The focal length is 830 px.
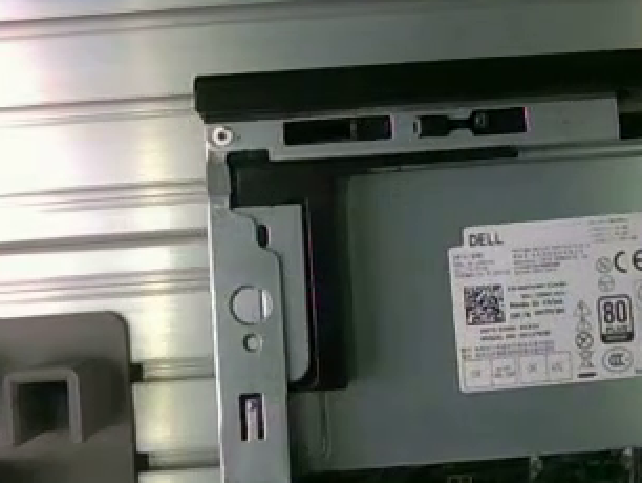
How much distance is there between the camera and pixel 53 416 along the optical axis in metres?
0.354

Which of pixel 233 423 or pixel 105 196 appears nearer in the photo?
pixel 233 423

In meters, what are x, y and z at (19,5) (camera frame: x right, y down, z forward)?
(-0.138, -0.108, 0.379)

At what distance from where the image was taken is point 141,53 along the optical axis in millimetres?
378

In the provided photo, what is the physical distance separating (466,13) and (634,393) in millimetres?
218

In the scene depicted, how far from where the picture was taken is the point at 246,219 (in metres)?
0.202

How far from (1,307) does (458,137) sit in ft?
0.831

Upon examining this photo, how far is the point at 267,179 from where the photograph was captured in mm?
206

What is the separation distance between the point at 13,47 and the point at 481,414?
27.9 cm

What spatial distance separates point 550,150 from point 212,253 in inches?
3.52

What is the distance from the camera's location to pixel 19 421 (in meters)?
0.332

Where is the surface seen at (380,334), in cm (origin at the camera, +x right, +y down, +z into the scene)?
(1.5, 2.4, 21.5)

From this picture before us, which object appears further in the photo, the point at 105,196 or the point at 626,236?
the point at 105,196

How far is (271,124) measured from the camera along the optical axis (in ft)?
0.677

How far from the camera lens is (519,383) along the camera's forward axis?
21.5cm

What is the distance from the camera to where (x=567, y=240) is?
21.5 centimetres

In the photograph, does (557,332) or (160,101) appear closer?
(557,332)

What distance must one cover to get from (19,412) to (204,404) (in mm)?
79

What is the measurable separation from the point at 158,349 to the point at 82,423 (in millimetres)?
54

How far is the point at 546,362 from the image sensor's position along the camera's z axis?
0.704ft

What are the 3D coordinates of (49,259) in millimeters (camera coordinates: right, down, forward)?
(-123, 8, 377)
